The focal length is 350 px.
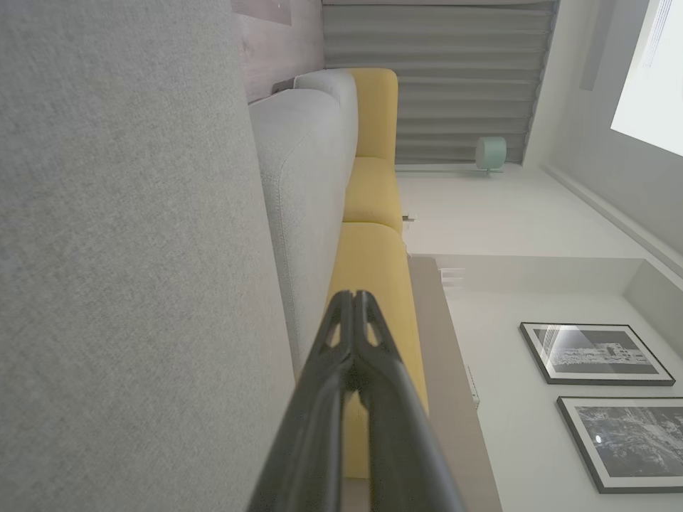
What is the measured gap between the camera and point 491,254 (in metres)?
2.119

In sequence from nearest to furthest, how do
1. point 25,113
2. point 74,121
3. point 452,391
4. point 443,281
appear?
point 25,113, point 74,121, point 452,391, point 443,281

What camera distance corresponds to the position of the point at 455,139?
3.720 metres

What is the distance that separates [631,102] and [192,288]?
3334 millimetres

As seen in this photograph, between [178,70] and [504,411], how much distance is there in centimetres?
166.3

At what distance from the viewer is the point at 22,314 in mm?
124

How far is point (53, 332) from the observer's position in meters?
0.135

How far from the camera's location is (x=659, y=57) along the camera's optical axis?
2.199 metres

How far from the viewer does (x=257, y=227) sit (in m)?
0.383

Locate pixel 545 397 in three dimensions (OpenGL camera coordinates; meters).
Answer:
(0.916, -0.635, -1.492)

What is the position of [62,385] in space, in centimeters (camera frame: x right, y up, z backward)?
(-11.4, -5.3, -13.9)

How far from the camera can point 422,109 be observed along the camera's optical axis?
360.4cm

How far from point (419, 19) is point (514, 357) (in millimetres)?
3088

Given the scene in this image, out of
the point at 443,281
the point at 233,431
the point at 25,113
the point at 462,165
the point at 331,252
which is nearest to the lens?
the point at 25,113

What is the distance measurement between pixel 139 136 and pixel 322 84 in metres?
1.705

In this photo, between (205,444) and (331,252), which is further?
(331,252)

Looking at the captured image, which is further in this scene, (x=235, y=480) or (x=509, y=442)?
(x=509, y=442)

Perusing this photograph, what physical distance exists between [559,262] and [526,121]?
2.155 m

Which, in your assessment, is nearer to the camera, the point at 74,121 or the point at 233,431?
the point at 74,121

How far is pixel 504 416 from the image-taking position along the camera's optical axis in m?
1.419

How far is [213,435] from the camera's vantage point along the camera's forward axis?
0.858 feet

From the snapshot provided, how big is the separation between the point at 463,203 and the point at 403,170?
0.993 metres

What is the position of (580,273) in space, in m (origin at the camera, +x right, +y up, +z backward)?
(1.504, -0.108, -2.115)
